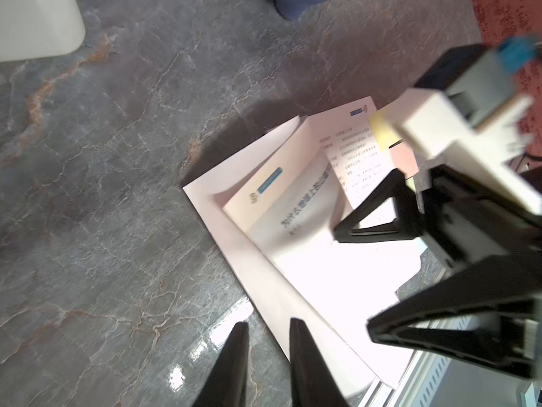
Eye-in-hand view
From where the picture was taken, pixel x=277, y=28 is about 264 mm away.
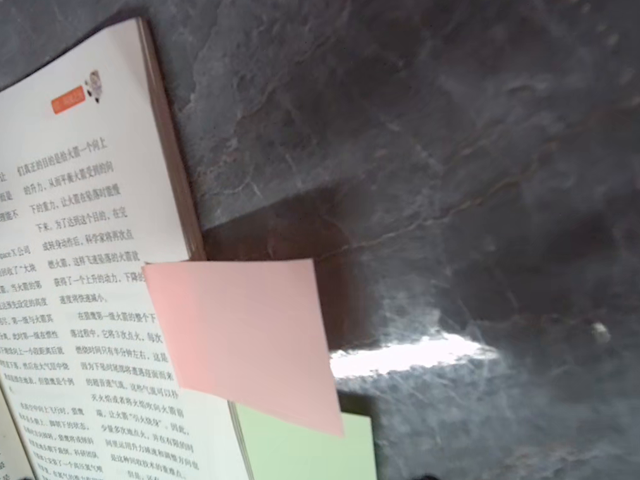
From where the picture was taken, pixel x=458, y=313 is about 134 mm away.
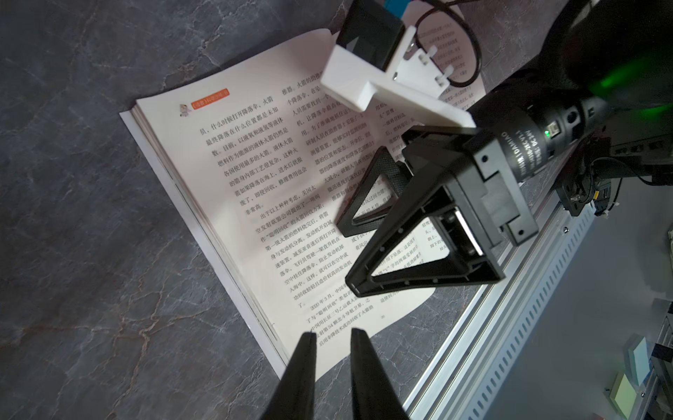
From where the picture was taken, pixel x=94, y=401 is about 165 mm away.
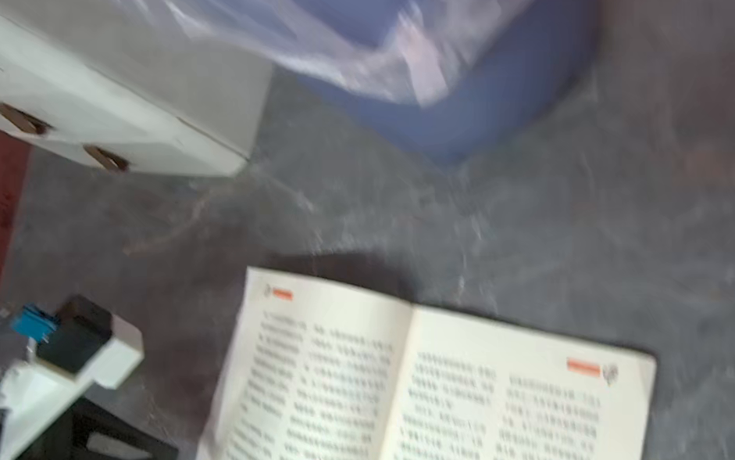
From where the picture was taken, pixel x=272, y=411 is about 399 mm away.
